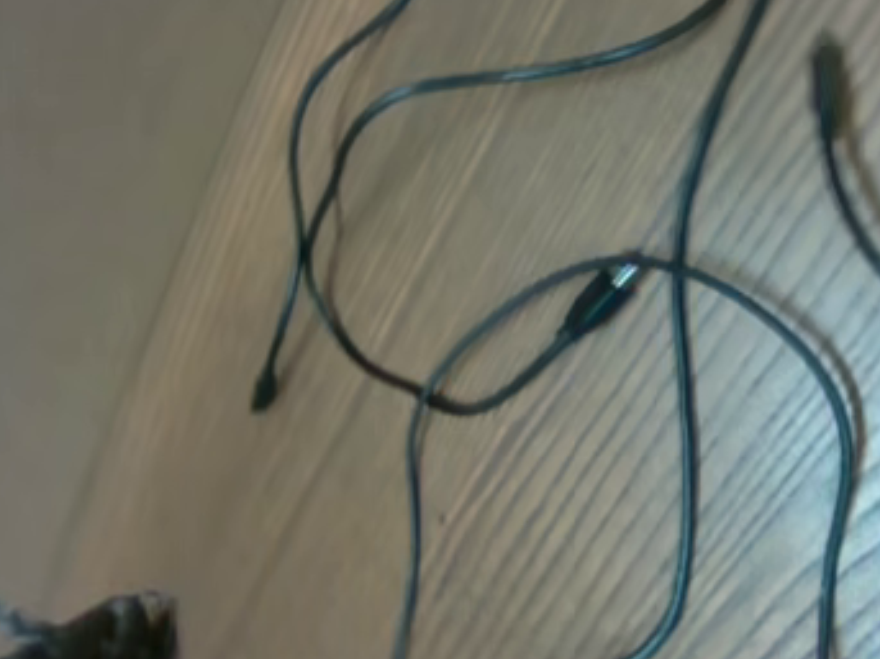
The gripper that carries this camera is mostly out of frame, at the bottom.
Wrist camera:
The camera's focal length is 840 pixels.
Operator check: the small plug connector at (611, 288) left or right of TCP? Right
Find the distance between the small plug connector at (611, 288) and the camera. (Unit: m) 0.340 m
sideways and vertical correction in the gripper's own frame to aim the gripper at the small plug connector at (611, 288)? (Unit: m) Right: 0.016 m and down: 0.051 m
